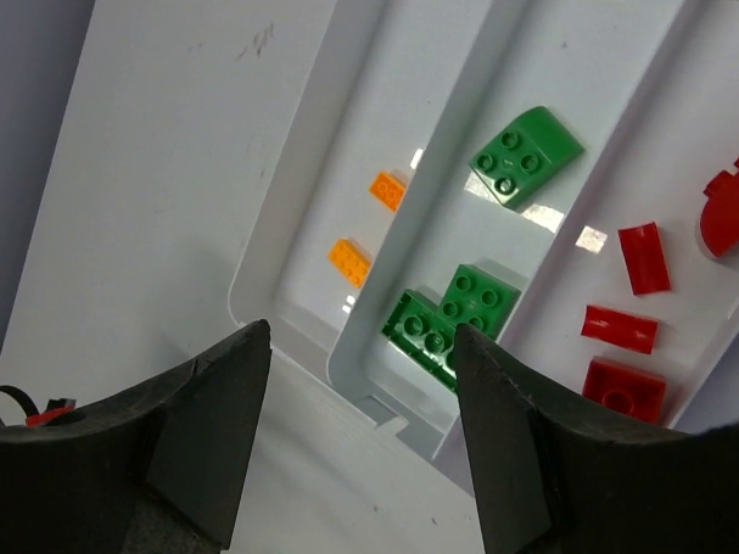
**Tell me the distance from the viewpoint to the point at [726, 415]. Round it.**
I'd say 21 cm.

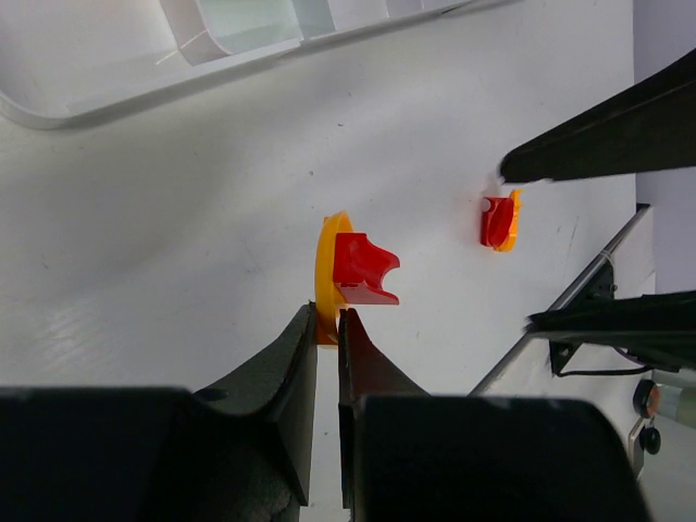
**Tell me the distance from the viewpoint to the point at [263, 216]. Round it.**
I'd say 27 cm.

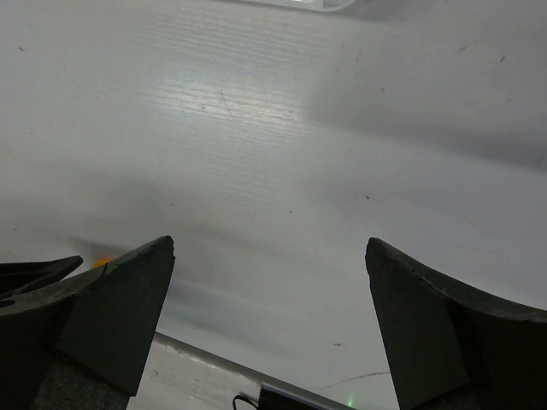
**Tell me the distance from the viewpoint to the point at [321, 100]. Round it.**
I'd say 21 cm.

